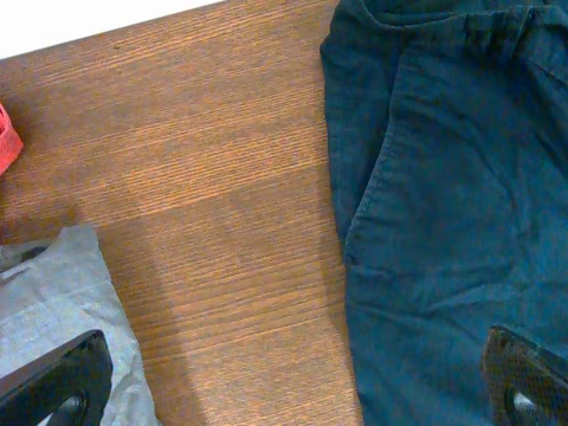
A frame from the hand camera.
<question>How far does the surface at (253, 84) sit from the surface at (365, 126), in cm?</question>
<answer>About 9.0 centimetres.</answer>
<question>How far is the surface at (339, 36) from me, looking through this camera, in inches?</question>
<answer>About 11.4 inches.</answer>
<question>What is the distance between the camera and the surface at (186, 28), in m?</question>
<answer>About 0.301 metres.</answer>
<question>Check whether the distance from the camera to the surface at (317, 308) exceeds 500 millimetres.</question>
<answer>Nope.</answer>
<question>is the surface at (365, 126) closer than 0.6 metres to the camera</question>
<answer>Yep.</answer>
